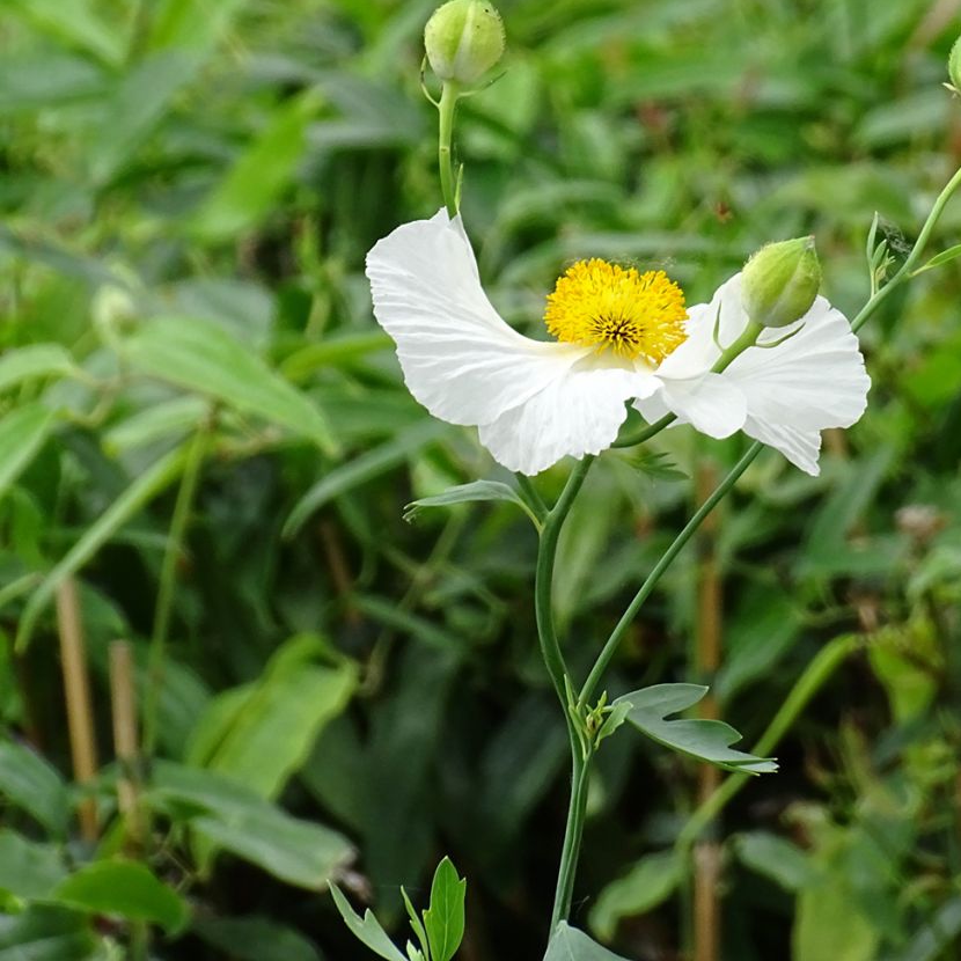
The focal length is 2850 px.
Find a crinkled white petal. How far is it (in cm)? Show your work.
Pixel: (490, 356)
Endpoints: (372, 251), (599, 450)
Apparent span = √((599 - 372)² + (450 - 251)²) = 302 px
Physical span ≈ 6.6 cm
Depth = focal length · physical span / apparent span = 2850 · 6.6 / 302 = 62.3 cm
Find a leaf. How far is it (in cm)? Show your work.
Pixel: (224, 374)
Endpoints: (136, 331), (335, 440)
Apparent span = √((335 - 136)² + (440 - 331)²) = 227 px
Physical span ≈ 7.5 cm
Depth = focal length · physical span / apparent span = 2850 · 7.5 / 227 = 94.2 cm
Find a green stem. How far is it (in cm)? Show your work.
Pixel: (563, 686)
Endpoints: (566, 914), (574, 469)
Apparent span = √((574 - 566)² + (914 - 469)²) = 445 px
Physical span ≈ 10.0 cm
Depth = focal length · physical span / apparent span = 2850 · 10.0 / 445 = 64.0 cm
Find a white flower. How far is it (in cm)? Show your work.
Pixel: (601, 358)
Endpoints: (378, 315), (865, 401)
Apparent span = √((865 - 378)² + (401 - 315)²) = 495 px
Physical span ≈ 11.0 cm
Depth = focal length · physical span / apparent span = 2850 · 11.0 / 495 = 63.3 cm
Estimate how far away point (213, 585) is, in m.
1.060
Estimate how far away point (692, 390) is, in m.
0.634
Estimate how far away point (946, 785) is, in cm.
101.2
